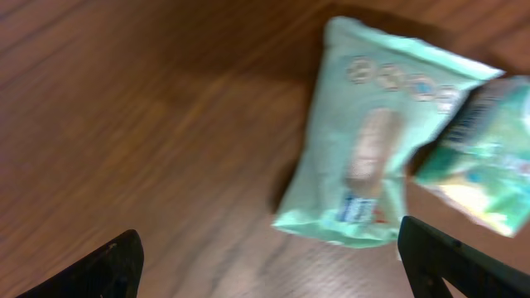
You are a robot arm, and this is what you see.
1. In gripper-forward terms, how far away is the snack bag at pixel (x=394, y=85) from the tips? A rough figure will do. Tell me briefly.
That'd be 7 cm.
2. Would you say the snack bag at pixel (x=394, y=85) is left or right of the gripper? Tell me briefly.
Right for the snack bag at pixel (x=394, y=85).
3. What is the vertical displacement of the snack bag at pixel (x=394, y=85) from the gripper axis in the end effector's frame? A rough figure will do. Tell me briefly.
Move 4 cm up.
